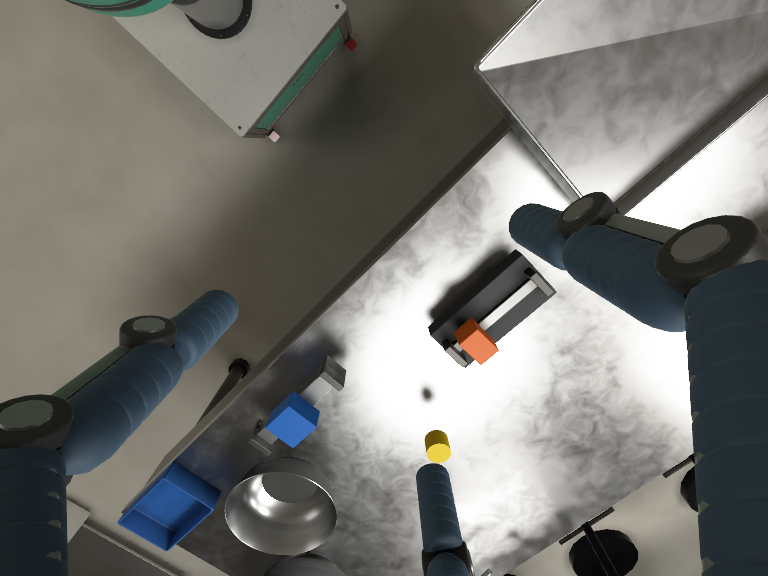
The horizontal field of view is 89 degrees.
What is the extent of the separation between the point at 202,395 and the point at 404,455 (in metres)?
1.26

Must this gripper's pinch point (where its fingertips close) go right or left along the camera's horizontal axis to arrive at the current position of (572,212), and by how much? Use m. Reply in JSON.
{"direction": "right", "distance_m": 0.048}

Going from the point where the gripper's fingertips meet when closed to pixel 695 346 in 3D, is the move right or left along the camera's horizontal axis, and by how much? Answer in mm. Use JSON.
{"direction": "right", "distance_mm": 42}

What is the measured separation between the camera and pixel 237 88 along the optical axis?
116.0cm

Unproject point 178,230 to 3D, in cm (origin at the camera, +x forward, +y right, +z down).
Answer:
(162.4, -85.0, -23.8)

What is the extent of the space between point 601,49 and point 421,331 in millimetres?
662

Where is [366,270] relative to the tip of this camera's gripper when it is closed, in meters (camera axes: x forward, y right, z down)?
(0.715, -0.043, -0.063)

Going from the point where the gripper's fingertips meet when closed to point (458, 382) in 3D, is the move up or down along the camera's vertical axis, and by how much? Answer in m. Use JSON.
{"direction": "down", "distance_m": 0.213}

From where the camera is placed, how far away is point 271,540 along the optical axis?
3.438ft

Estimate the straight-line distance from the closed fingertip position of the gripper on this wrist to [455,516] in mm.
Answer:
75

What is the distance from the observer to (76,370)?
1844 mm

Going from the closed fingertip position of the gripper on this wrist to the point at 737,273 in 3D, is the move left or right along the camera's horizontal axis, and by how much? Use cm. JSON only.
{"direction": "right", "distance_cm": 4.9}

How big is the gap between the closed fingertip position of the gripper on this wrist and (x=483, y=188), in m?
0.72

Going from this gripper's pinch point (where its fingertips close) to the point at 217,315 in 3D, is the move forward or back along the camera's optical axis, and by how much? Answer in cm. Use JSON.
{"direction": "back", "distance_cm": 2.4}

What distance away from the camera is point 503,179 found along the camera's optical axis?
81.4cm

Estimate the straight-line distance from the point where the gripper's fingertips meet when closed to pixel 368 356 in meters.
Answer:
0.80

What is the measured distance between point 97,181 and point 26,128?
291 mm

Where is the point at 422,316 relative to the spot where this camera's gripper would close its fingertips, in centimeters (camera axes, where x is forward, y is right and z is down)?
(75.4, 8.6, 4.3)

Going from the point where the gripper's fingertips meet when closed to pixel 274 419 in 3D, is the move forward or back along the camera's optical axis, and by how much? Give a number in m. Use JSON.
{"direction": "forward", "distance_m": 0.673}

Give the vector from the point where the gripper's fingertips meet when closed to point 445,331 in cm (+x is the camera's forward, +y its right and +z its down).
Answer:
(69.6, 13.1, 7.1)
